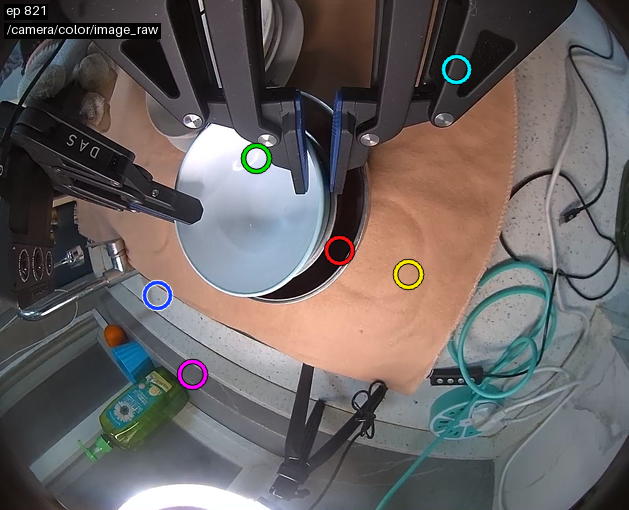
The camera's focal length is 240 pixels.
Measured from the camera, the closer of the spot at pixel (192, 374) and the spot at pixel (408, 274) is the spot at pixel (408, 274).
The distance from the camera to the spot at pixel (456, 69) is 1.7 inches.
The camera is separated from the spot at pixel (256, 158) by 5.9 inches.
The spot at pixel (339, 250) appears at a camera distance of 5.4 inches.
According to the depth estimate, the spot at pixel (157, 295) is 17.4 inches from the camera.
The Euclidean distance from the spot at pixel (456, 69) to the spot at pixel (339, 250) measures 4.3 inches.
